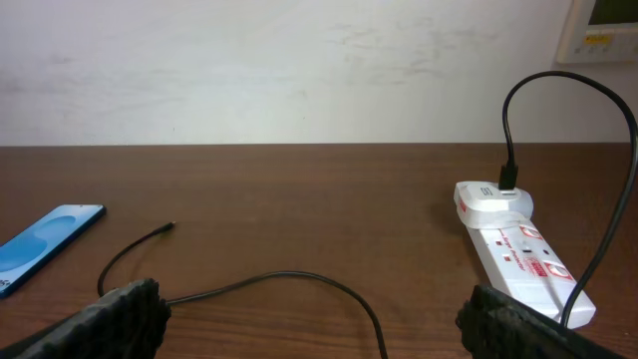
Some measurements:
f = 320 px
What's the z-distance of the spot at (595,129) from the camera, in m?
0.580 m
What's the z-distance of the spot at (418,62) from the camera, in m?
0.553 m
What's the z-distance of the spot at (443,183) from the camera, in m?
0.483 m
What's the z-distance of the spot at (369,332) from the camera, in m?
0.274 m
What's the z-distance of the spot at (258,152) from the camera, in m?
0.615 m
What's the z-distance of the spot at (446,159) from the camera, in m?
0.553 m
